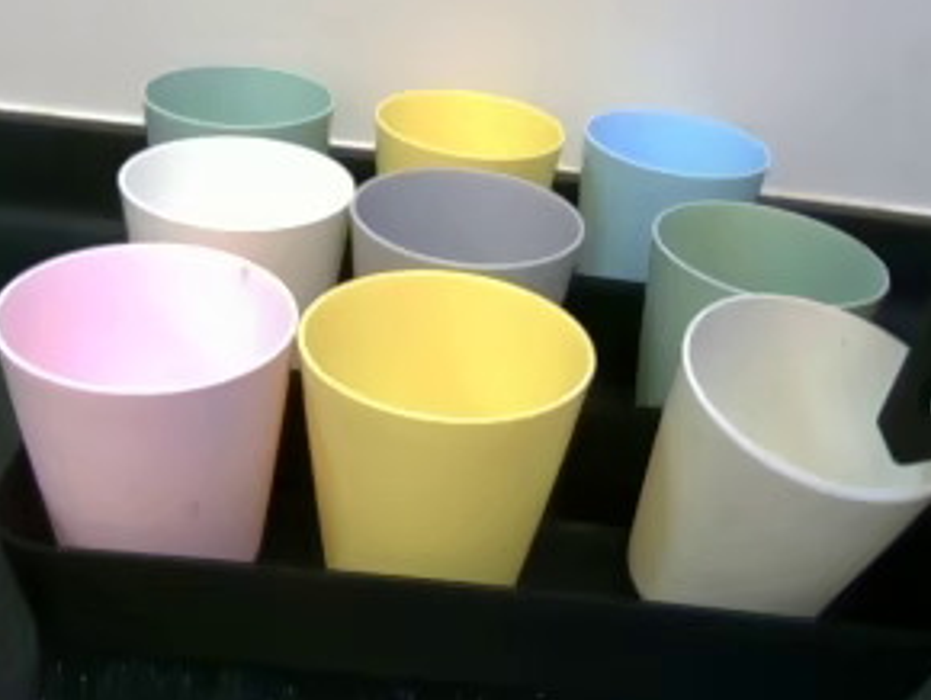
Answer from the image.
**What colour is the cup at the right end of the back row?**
Light blue

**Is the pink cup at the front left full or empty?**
Empty

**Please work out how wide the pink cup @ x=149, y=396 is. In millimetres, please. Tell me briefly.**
My estimate is 64 mm.

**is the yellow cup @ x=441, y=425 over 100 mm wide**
no

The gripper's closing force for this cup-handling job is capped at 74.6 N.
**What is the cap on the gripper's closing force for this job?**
The gripper's closing force is capped at 74.6 N.

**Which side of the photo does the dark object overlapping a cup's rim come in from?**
The right side

